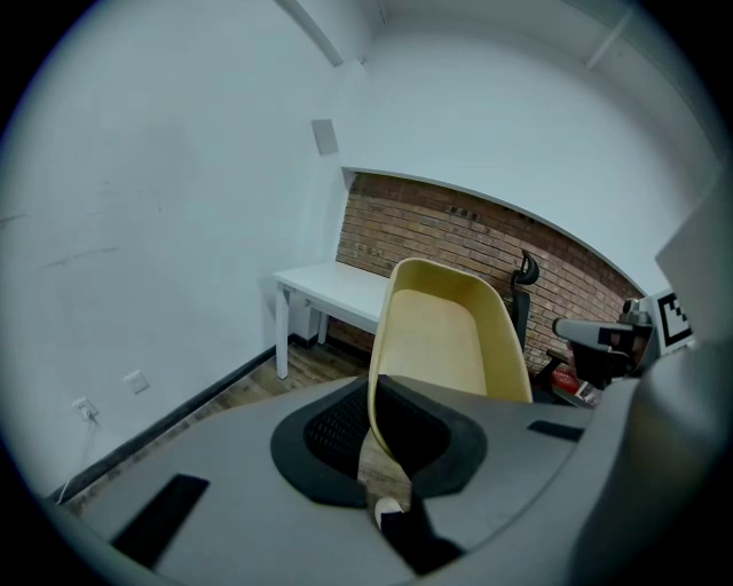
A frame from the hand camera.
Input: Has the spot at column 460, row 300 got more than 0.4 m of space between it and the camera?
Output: No
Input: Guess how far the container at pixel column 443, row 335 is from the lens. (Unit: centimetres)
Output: 16.0
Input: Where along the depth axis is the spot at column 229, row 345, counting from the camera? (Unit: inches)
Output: 31.9
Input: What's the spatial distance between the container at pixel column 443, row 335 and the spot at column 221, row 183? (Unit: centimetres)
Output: 89.8
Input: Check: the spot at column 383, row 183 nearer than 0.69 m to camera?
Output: No
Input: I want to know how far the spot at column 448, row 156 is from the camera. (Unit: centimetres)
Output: 76.7
